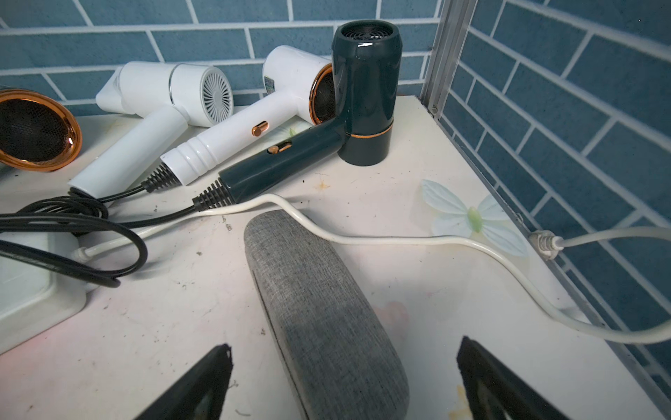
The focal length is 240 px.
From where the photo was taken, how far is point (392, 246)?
216 mm

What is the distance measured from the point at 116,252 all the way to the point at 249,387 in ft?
0.55

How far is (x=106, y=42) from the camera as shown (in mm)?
312

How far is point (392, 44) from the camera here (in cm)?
21.0

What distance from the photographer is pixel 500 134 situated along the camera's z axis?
12.75 inches

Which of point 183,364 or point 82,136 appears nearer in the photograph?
point 183,364

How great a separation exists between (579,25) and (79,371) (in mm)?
483

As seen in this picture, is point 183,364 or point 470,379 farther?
point 183,364

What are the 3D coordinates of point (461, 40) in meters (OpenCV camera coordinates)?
(0.190, -0.248, 0.358)

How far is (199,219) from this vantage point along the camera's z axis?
0.23m

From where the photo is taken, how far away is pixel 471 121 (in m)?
0.38

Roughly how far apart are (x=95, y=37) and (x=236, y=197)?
315 millimetres

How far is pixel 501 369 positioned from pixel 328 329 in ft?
0.29

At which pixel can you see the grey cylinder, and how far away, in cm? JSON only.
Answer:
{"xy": [308, 276], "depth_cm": 16.0}

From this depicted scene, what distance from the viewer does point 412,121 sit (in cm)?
35.4

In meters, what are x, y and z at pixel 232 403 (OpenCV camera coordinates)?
(-0.064, 0.107, 0.144)

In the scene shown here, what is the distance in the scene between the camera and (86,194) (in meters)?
0.22

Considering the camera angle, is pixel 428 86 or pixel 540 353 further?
pixel 428 86
